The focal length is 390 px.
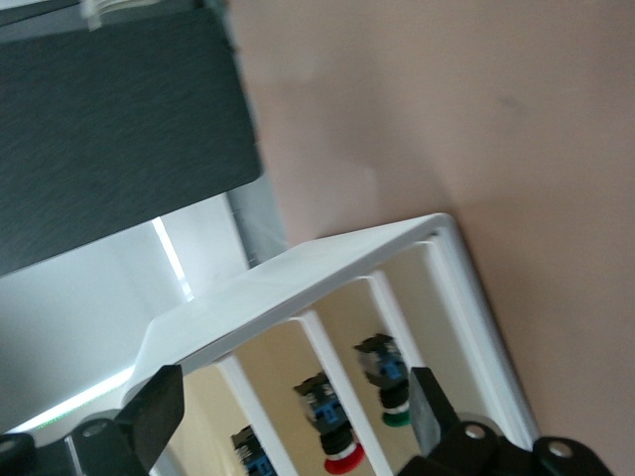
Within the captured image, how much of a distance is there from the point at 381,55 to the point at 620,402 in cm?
33.3

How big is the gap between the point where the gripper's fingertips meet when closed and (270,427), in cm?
12.8

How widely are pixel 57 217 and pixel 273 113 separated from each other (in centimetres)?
240.0

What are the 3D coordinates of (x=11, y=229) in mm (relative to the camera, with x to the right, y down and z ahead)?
(-1860, -76, 2292)

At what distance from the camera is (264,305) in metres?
0.29

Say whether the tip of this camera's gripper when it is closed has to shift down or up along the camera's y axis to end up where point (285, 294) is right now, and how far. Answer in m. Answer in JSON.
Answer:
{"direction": "up", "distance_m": 0.022}

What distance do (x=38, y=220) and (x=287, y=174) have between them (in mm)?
2399

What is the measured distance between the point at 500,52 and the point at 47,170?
8.867 feet

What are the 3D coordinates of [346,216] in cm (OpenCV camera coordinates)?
(3.6, -3.5, 52.6)

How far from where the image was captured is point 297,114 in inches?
20.86

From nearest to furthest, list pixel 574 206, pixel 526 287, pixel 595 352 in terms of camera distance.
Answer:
pixel 574 206 < pixel 595 352 < pixel 526 287

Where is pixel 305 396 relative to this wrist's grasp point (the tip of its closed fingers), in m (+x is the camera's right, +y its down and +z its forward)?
(-0.003, 0.068, 0.160)

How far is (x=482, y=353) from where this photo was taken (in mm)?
353

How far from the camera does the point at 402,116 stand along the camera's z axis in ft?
1.16

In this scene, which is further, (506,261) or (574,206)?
(506,261)

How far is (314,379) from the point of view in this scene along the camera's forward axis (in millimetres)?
340

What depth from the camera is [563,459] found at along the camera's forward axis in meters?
0.09

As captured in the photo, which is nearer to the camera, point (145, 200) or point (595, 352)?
point (595, 352)

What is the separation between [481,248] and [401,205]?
0.340 feet

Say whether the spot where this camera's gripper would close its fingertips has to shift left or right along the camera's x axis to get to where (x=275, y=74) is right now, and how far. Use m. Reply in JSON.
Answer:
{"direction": "left", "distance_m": 0.053}

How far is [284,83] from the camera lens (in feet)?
1.72

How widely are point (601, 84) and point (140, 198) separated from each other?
2.79 metres

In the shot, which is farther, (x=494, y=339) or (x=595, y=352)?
(x=494, y=339)

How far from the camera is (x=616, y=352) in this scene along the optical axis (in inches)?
10.37

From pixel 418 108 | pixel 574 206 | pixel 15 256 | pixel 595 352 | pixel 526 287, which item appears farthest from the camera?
pixel 15 256

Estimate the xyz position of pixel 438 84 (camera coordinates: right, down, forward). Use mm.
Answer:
(93, -124, 302)

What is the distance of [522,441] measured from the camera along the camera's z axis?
0.36 meters
